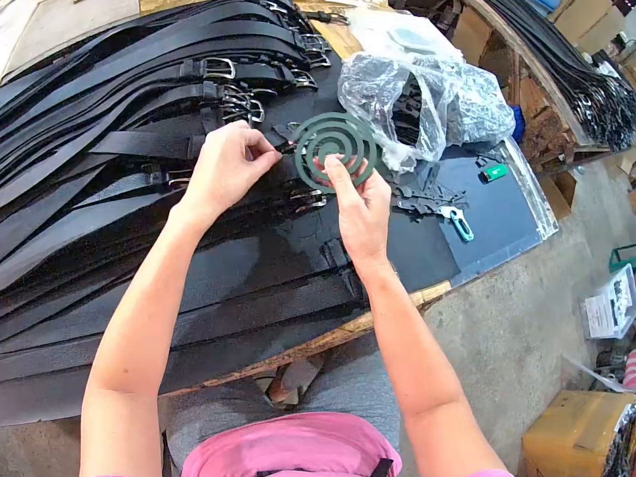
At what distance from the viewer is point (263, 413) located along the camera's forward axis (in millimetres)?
403

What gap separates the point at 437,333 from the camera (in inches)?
47.93

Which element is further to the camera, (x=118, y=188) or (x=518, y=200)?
(x=518, y=200)

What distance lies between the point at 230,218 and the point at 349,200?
175 mm

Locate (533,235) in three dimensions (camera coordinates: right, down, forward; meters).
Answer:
(0.440, -0.015, 0.511)

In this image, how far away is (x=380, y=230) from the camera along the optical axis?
1.002 ft

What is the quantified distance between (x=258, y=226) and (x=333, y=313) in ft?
0.490

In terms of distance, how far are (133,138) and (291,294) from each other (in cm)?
30.7

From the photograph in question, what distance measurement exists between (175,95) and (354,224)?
305mm

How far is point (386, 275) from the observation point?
1.029 feet

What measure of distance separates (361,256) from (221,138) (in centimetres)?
18.5

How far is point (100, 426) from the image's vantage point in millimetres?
176

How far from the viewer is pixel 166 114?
1.187ft

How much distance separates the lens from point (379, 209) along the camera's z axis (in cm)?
30.4

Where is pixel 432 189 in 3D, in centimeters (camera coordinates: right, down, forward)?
(19.0, -8.2, 47.7)

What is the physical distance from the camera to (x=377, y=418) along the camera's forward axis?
0.416 meters

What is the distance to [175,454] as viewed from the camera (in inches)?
13.51

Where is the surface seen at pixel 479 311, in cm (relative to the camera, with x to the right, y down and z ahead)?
(79.3, 33.6, 131.2)

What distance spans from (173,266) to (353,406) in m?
0.346
